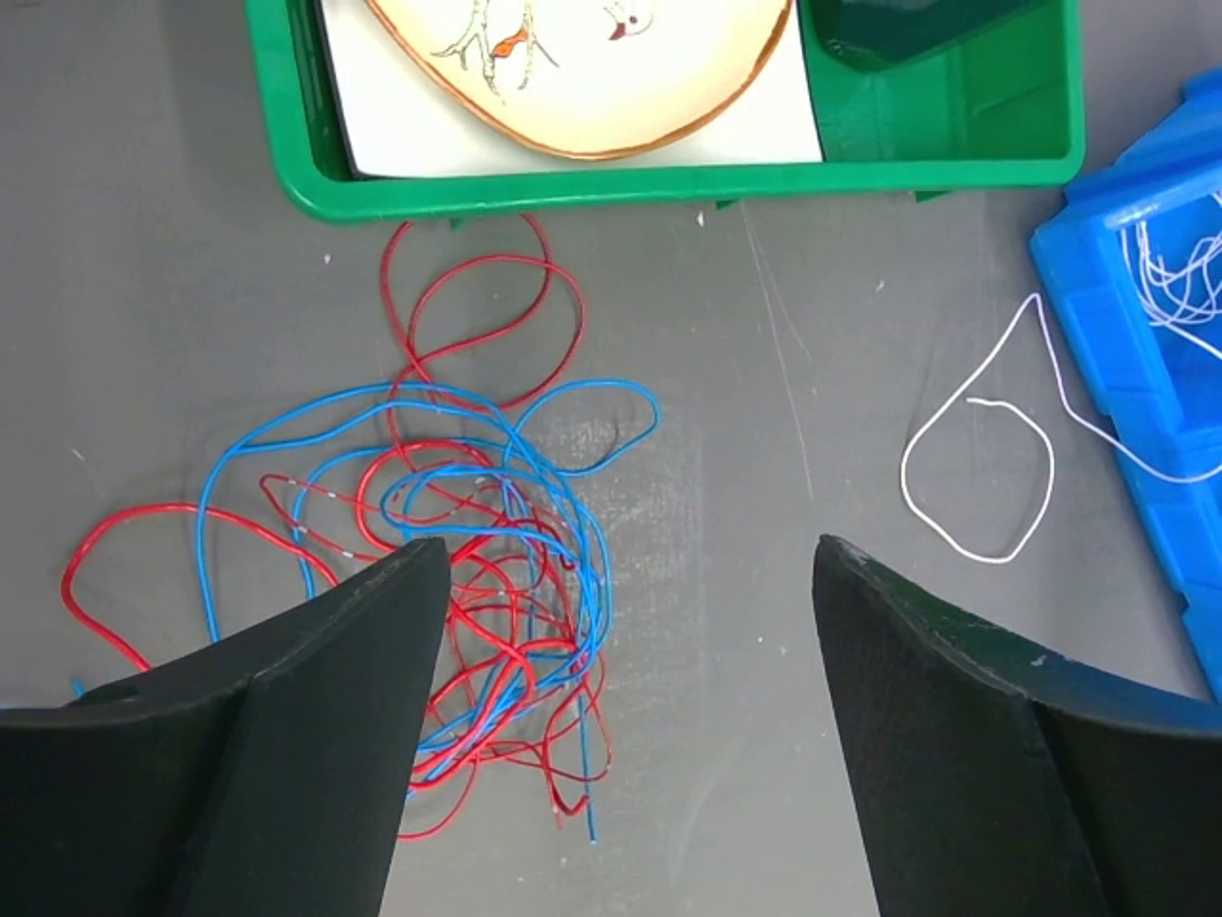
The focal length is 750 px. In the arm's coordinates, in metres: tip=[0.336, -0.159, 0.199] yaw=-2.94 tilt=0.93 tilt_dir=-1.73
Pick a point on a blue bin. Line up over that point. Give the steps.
Blue bin: pixel (1152, 381)
Where the gripper would land: (447, 497)
Error right in the image ≈ 0.379 m
Error up in the image ≈ 0.057 m
Image right, in the arm's axes = (cos(yaw), sin(yaw)) = (cos(-2.94), sin(-2.94)) = (-0.980, -0.200)
Image up, in the arm's axes = (-sin(yaw), cos(yaw)) = (0.200, -0.980)
Move = error right × image right + error up × image up = 0.379 × (-0.980, -0.200) + 0.057 × (0.200, -0.980) = (-0.360, -0.132) m
Target = tip + move = (0.336, -0.159) + (-0.360, -0.132) = (-0.024, -0.291) m
Distance to move = √((-0.360)² + (-0.132)²) = 0.383 m
Already lined up (within 0.02 m)? 0.383 ≥ 0.02, so no
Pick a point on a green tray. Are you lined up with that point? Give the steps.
Green tray: pixel (986, 113)
Where the gripper would land: (447, 497)
Error right in the image ≈ 0.282 m
Error up in the image ≈ 0.200 m
Image right, in the arm's axes = (cos(yaw), sin(yaw)) = (cos(-2.94), sin(-2.94)) = (-0.980, -0.200)
Image up, in the arm's axes = (-sin(yaw), cos(yaw)) = (0.200, -0.980)
Move = error right × image right + error up × image up = 0.282 × (-0.980, -0.200) + 0.200 × (0.200, -0.980) = (-0.236, -0.252) m
Target = tip + move = (0.336, -0.159) + (-0.236, -0.252) = (0.100, -0.411) m
Distance to move = √((-0.236)² + (-0.252)²) = 0.345 m
Lined up (within 0.02 m)? 0.345 ≥ 0.02, so no
